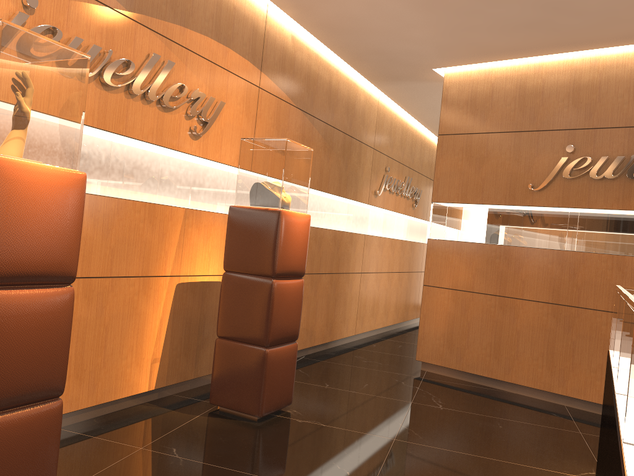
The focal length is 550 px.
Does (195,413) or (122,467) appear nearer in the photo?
(122,467)

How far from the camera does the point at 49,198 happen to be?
2203mm

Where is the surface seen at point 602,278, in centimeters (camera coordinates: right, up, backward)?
(258, -37, -498)

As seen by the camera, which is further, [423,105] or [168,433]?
[423,105]

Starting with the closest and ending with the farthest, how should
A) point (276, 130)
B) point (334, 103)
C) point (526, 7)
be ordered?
1. point (526, 7)
2. point (276, 130)
3. point (334, 103)

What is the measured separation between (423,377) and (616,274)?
209 cm

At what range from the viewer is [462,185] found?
5.85 metres

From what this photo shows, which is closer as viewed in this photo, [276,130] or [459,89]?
[276,130]

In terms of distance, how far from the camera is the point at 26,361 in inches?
85.6

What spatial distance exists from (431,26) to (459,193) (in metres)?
1.77

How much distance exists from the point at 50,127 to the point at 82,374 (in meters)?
1.81

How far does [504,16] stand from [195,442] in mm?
4031

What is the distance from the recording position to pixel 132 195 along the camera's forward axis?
366 centimetres

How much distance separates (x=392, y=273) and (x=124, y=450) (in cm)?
581

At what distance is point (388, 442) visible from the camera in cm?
370

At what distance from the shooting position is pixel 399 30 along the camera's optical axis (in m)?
5.06

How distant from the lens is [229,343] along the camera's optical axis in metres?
3.97

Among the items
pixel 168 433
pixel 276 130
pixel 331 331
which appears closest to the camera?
pixel 168 433

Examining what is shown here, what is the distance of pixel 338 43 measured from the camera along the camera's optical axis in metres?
5.55

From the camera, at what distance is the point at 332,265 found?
6.50m

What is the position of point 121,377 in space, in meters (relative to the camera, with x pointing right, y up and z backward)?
(-1.33, -0.94, -3.71)

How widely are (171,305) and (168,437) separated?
1028 mm

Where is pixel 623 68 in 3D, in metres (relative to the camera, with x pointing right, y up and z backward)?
(2.78, 1.54, -4.98)
